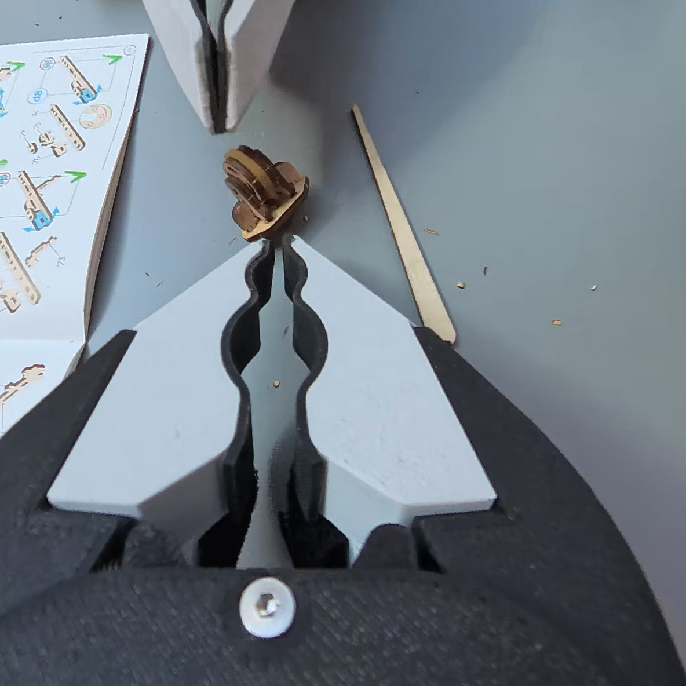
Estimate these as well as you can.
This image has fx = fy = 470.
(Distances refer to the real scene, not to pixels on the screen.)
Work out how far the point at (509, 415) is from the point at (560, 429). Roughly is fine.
8 centimetres.

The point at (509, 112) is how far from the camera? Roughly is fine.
19 centimetres.

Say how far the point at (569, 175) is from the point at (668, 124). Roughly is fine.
4 centimetres.

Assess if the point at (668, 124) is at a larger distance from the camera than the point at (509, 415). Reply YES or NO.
YES.

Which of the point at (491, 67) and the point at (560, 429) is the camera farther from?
The point at (491, 67).

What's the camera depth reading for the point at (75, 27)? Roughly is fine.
20 centimetres.

